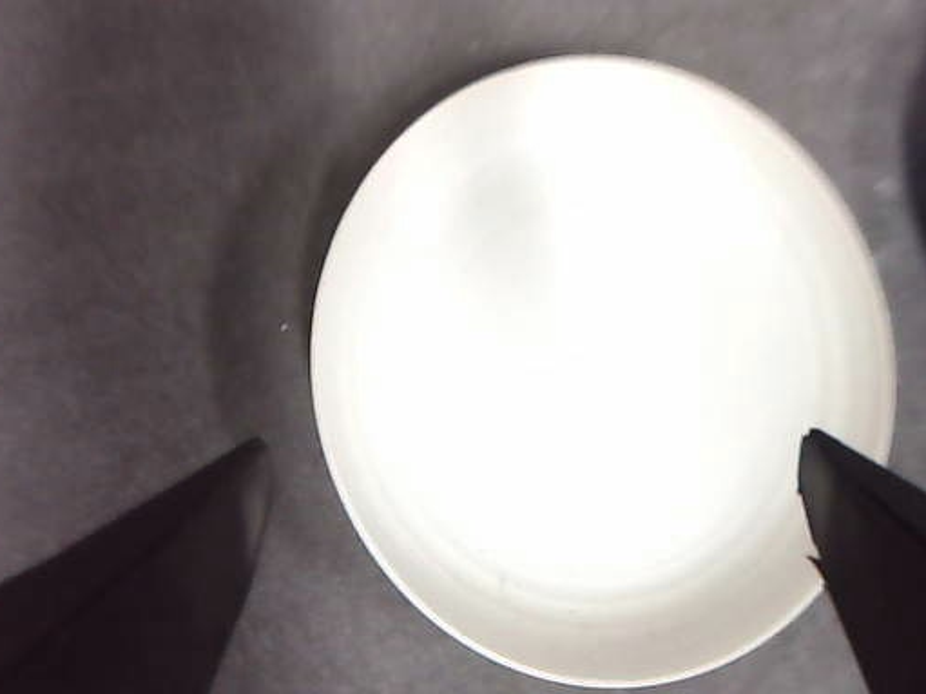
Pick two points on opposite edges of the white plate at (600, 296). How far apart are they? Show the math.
True size ~ 20.4 cm
Edge pixels: (462, 640), (734, 96)
Apparent size = sqrt((734 - 462)**2 + (640 - 96)**2) = 608 px
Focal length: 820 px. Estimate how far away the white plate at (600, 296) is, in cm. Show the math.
Depth = focal length * true size / apparent size = 820 * 20.4 / 608 = 27.5 cm
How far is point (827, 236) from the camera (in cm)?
31.2
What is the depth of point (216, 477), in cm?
10.7
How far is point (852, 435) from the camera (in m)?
0.302
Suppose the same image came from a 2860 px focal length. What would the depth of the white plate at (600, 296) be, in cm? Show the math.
Depth = focal length * true size / apparent size = 2860 * 20.4 / 608 = 96.0 cm
